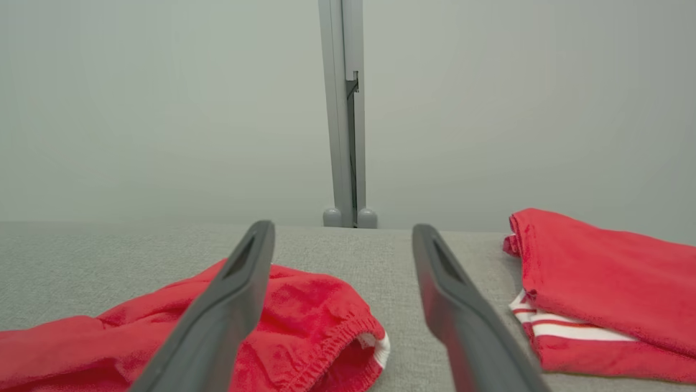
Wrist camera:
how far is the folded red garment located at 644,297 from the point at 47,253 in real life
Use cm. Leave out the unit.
57.5
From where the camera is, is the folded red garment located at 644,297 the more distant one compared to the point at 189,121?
no
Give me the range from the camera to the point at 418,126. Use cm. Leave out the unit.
62.0
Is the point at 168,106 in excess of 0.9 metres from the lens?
no
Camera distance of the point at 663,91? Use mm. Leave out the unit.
537
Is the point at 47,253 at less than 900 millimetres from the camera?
yes
